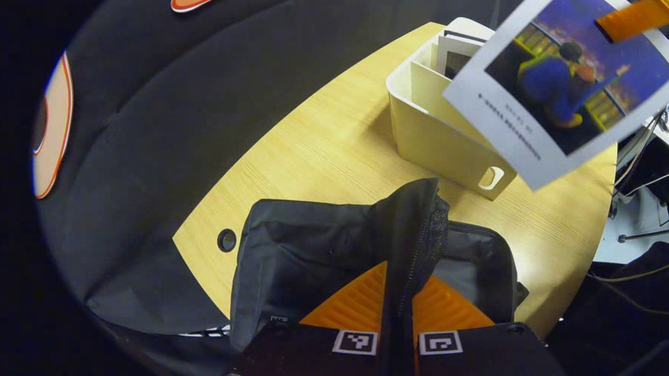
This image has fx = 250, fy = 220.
How far do you reckon the spot at (x=299, y=290) is from the white bookshelf @ (x=438, y=130) (centimetres)? Roughly is fine.
Answer:
34
The spot at (x=299, y=290) and the worktop @ (x=317, y=151): which one is nearer to the camera?
Answer:
spot at (x=299, y=290)
Need depth of the white bookshelf @ (x=438, y=130) from the camera. Report lengths in centimetres. Roughly is fine.
Answer:
32
Going by depth from the camera, is the spot at (x=476, y=0) the nearer one relative to the spot at (x=583, y=261)? (Y/N)
Answer:
N
For this image, determine the depth of the spot at (x=450, y=261). Report lengths in centimetres. Roughly is fine.
Answer:
33
Report the depth value at the spot at (x=341, y=245). Report lengths in centimetres. Roughly is fine.
Answer:
35
Please tell me the depth of the spot at (x=281, y=108) as seen from the camera. Report lengths in centimetres. Roughly is fine.
Answer:
57
